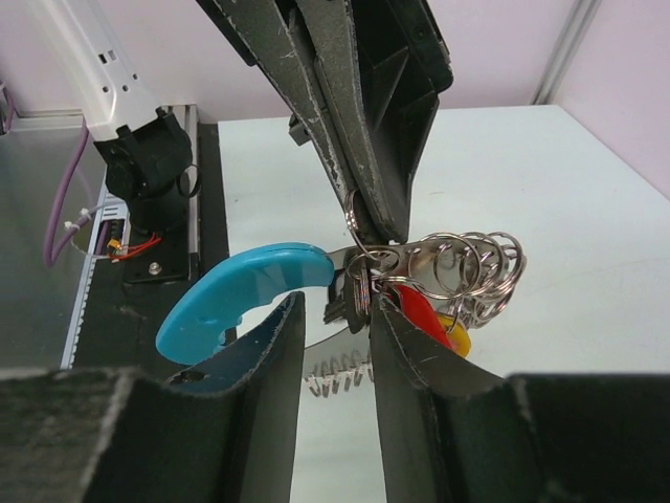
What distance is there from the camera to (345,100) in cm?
12.3

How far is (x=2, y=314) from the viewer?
42.5cm

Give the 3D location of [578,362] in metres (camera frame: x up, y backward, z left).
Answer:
(-0.117, -0.442, -0.260)

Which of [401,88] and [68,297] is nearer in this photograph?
[401,88]

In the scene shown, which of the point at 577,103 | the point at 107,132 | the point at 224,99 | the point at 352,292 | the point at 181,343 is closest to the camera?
the point at 352,292

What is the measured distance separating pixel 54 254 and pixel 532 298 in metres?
0.576

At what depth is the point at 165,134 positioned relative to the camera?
1.425 feet

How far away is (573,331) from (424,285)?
419 millimetres

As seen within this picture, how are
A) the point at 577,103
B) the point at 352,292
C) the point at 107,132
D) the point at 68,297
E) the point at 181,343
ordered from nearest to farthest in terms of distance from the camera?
1. the point at 352,292
2. the point at 181,343
3. the point at 107,132
4. the point at 68,297
5. the point at 577,103

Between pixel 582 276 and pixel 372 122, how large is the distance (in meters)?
0.506

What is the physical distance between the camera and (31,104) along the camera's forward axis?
26.29 inches

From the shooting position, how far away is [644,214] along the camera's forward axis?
25.08 inches

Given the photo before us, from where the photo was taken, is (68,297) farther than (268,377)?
Yes

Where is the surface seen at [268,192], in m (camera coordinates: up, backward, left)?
(0.090, -0.593, 0.103)

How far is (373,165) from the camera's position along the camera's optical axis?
0.406ft

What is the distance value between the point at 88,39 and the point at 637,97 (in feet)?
2.696

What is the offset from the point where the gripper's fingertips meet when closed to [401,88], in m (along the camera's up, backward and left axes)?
(0.083, -0.014, -0.026)

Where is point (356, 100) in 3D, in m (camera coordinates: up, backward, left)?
(0.046, -0.123, -0.005)

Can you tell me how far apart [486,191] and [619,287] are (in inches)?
8.87

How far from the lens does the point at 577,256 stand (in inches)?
21.94

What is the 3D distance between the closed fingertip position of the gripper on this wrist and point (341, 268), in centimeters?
2.2

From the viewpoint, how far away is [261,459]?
6.8 cm

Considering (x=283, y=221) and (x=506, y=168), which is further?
(x=506, y=168)

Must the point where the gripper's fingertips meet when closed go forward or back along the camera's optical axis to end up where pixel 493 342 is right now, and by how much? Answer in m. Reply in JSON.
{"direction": "forward", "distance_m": 0.300}

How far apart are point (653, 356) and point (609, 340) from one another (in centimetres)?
4.7

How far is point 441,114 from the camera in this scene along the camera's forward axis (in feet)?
2.613

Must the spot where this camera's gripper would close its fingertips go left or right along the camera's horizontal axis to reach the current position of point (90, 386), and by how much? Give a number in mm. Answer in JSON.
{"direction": "left", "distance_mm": 20}
